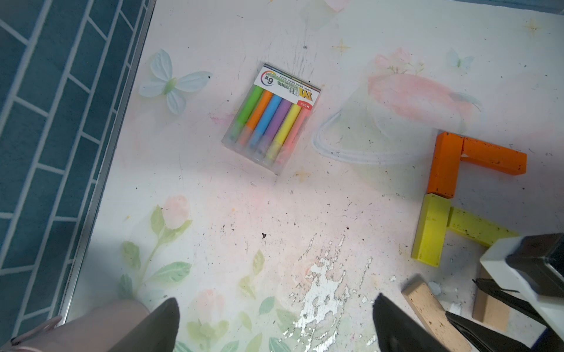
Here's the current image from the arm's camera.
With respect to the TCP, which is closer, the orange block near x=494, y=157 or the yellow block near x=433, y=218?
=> the yellow block
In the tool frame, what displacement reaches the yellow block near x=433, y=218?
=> right 0.218 m, then down 0.071 m, then forward 0.163 m
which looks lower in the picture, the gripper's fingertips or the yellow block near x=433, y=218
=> the gripper's fingertips
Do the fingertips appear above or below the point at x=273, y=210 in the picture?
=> below
